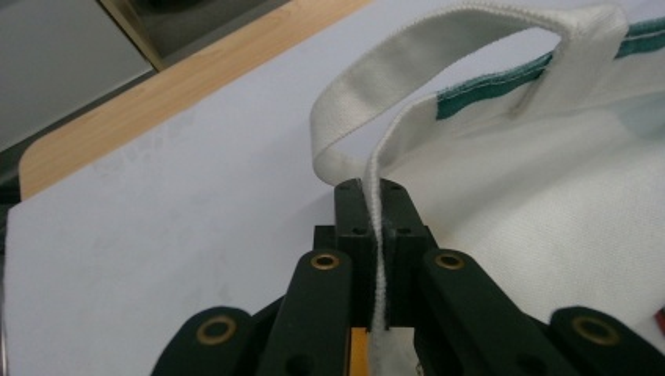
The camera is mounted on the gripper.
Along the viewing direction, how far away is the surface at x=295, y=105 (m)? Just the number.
0.255
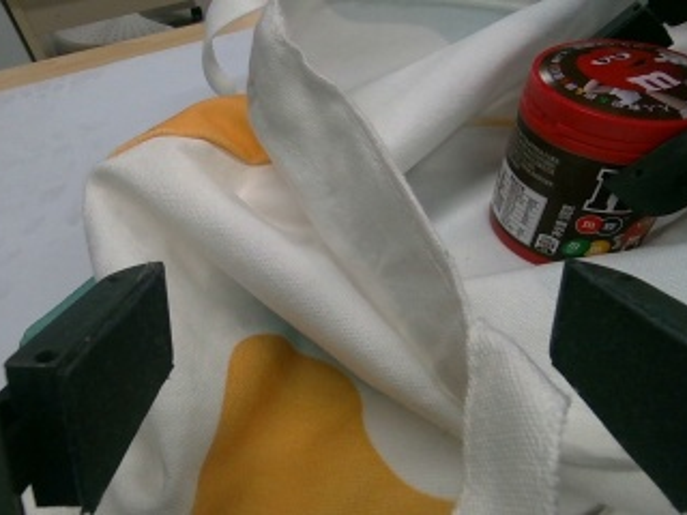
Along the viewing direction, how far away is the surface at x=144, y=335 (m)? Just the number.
0.082
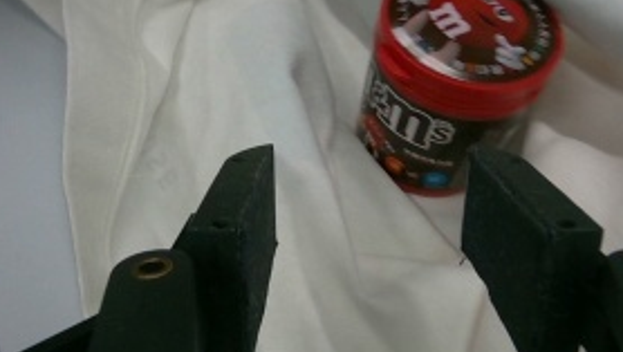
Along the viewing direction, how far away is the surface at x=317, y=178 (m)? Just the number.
0.172
